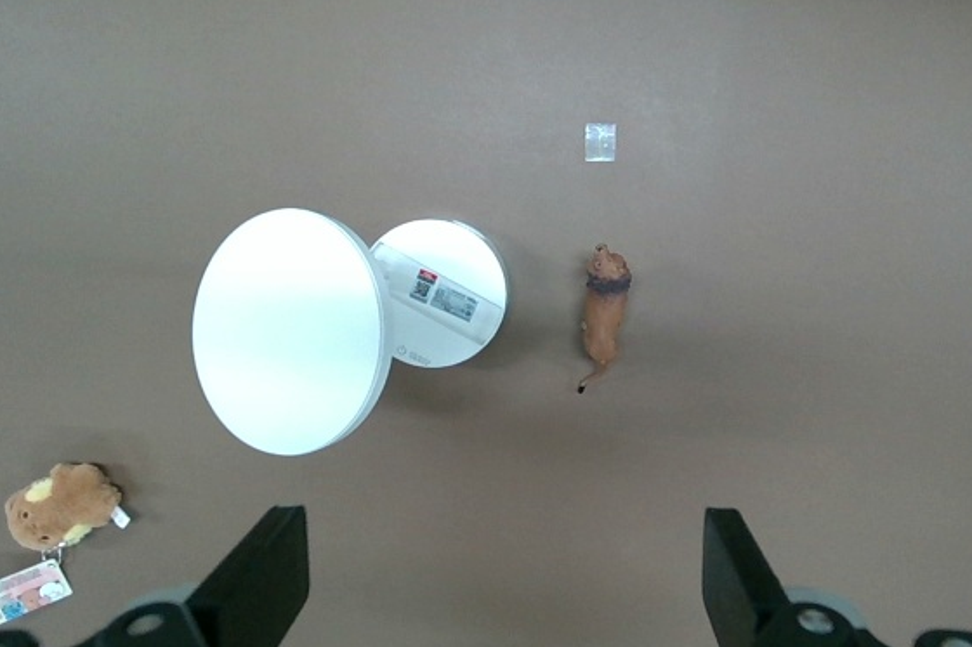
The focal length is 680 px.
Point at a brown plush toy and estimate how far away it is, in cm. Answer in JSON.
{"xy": [77, 500], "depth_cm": 55.2}
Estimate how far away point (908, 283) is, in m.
0.556
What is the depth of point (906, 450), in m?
0.570
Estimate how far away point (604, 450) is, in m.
0.571
